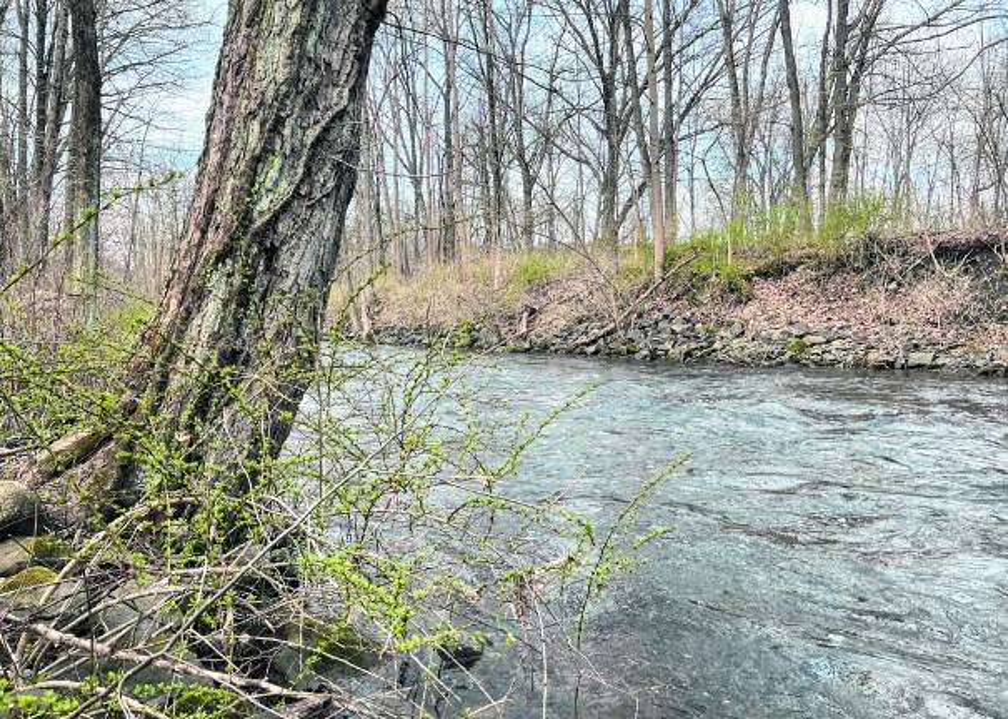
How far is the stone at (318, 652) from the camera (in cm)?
257.6
